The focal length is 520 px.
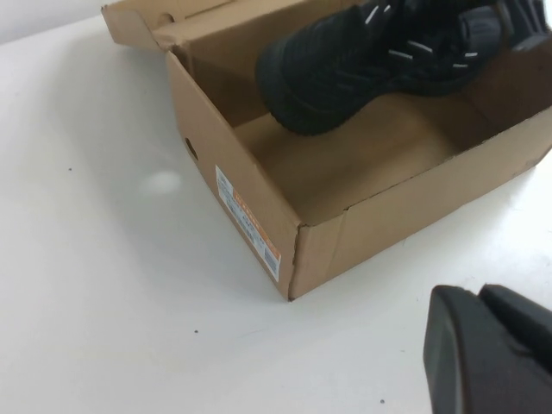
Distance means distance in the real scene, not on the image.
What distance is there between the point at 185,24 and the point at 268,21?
0.12m

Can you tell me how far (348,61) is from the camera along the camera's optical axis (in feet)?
1.30

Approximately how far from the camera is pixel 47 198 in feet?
1.69

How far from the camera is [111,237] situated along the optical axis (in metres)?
0.49

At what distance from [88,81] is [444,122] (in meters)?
0.41

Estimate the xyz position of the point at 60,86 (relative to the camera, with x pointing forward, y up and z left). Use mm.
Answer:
(600, 150, 241)

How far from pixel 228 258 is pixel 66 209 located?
16.6 cm

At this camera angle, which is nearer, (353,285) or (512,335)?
(512,335)

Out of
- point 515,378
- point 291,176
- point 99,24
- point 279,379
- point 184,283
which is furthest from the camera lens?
point 99,24

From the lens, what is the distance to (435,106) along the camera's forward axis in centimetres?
59.3

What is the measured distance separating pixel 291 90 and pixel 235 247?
0.16 meters

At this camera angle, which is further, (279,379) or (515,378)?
(279,379)

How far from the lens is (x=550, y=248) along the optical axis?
19.72 inches

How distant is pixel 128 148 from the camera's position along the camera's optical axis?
552 millimetres

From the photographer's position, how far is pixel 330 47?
1.284ft

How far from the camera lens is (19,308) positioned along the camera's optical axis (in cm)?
45.3

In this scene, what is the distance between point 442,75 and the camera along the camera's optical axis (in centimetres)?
44.1

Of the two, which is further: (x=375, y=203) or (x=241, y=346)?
(x=241, y=346)

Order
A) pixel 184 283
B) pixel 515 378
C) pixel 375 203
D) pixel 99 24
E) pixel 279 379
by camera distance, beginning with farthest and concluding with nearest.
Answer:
pixel 99 24, pixel 184 283, pixel 279 379, pixel 375 203, pixel 515 378

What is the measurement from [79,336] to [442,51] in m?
0.38

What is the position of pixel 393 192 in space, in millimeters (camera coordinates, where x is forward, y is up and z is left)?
(382, 19, -88)

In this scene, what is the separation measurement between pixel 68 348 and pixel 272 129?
0.30 meters

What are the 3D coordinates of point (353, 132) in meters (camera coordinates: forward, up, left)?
(0.569, 0.094, -0.087)
